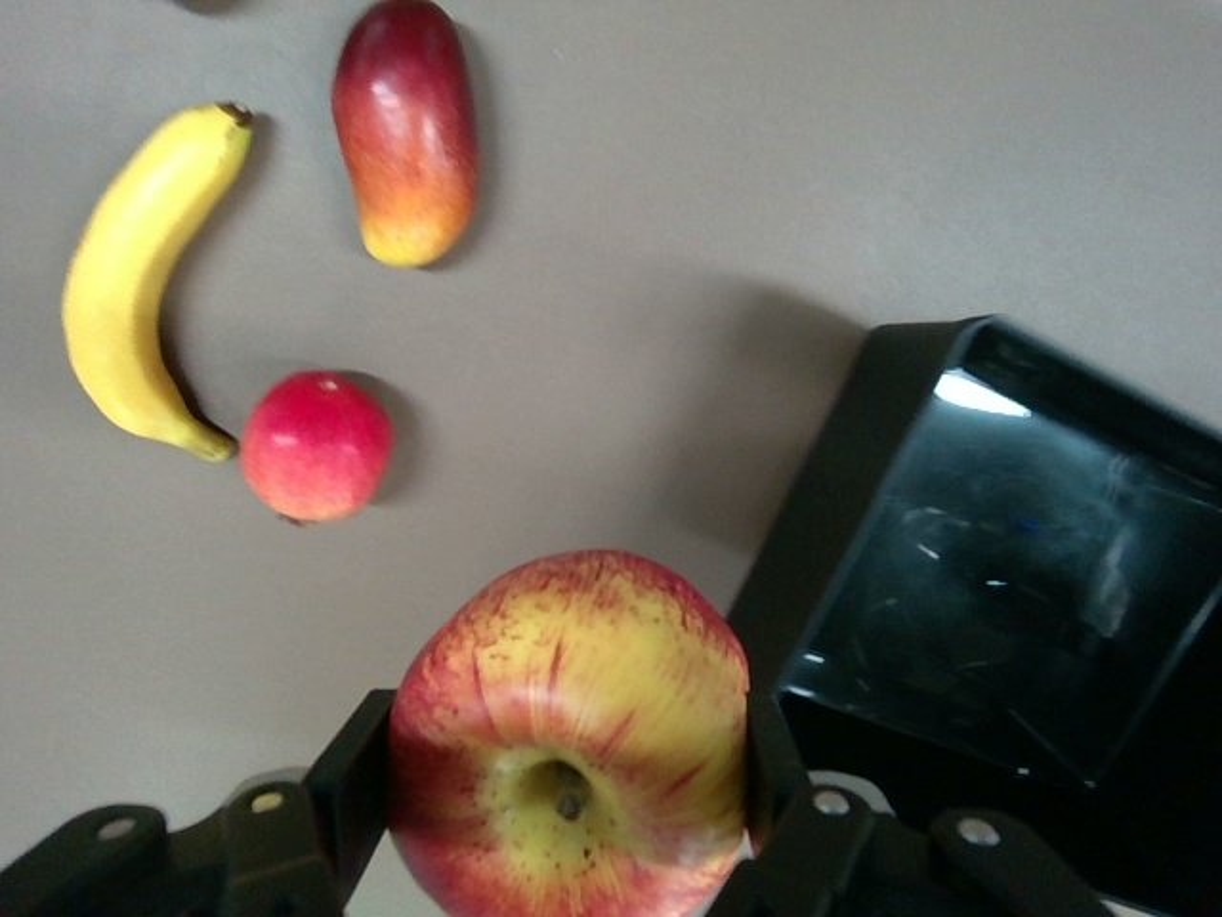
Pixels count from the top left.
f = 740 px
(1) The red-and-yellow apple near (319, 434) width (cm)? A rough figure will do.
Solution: My estimate is 7 cm.
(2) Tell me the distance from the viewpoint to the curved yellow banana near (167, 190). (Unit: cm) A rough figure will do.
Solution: About 36 cm.
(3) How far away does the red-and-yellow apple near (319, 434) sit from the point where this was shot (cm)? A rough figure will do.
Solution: 37 cm.
